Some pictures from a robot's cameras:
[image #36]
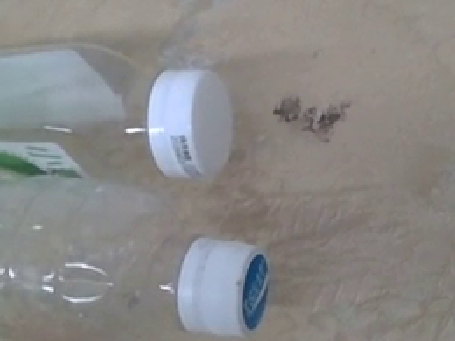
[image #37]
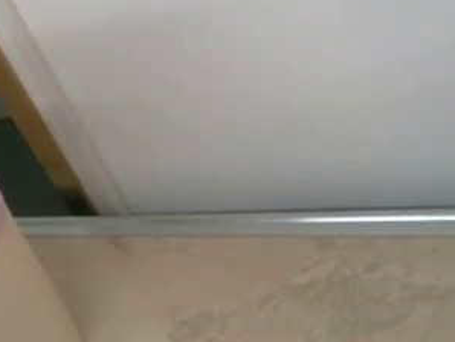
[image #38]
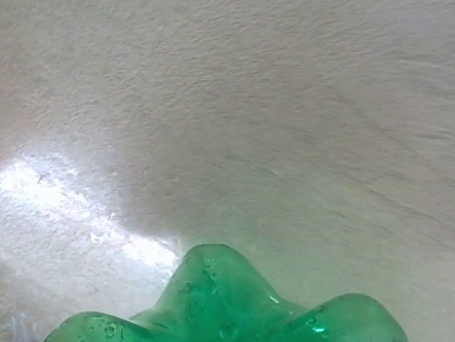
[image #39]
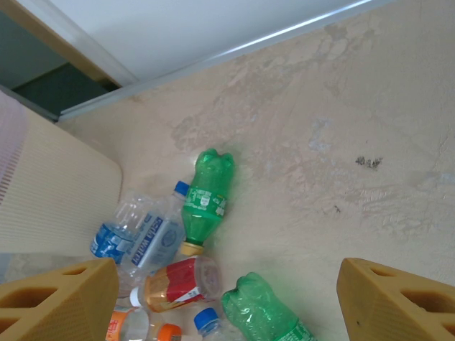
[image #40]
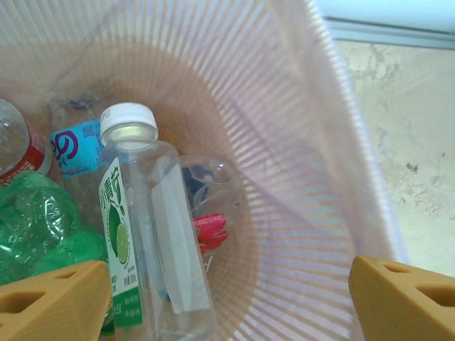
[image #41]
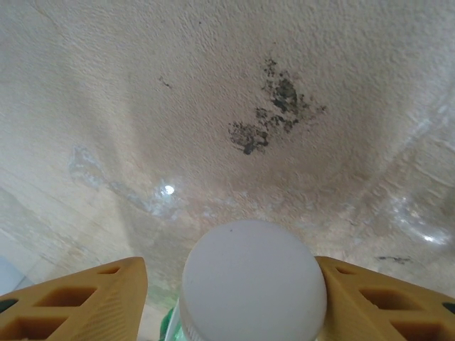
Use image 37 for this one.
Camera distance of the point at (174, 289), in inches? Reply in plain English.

28.5 inches or so.

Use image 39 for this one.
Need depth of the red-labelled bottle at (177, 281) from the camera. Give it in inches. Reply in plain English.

Roughly 14.4 inches.

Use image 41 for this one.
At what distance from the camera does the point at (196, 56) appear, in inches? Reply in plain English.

The camera is 2.8 inches from the point at (196, 56).

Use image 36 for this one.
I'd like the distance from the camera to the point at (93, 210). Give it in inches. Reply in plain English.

Close to 9.1 inches.

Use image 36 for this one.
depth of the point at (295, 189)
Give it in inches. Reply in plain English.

It's roughly 10.6 inches from the lens.

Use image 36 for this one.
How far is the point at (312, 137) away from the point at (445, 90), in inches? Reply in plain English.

Around 2.1 inches, point to point.

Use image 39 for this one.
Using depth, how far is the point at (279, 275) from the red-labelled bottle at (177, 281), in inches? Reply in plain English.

They're about 5.3 inches apart.

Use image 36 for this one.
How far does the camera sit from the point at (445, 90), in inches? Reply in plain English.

The point at (445, 90) sits about 10.5 inches away.

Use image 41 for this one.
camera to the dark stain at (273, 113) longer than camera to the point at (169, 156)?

Nope.

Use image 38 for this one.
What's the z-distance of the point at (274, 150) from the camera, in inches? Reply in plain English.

It's 4.2 inches away.

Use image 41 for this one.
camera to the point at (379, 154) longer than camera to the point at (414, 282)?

Nope.

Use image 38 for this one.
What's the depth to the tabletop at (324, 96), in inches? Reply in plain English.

Maybe 4.0 inches.

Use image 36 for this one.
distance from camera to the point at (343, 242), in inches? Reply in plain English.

Roughly 9.9 inches.

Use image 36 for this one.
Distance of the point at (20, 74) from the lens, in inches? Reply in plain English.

Maybe 10.5 inches.

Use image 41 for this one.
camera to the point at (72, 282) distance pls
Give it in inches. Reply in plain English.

2.9 inches or so.

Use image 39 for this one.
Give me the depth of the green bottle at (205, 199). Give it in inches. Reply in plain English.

That's 15.7 inches.

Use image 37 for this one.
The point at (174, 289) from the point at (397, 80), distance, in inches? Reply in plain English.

Close to 13.5 inches.

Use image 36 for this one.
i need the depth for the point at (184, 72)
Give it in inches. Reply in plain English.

It's about 9.8 inches away.

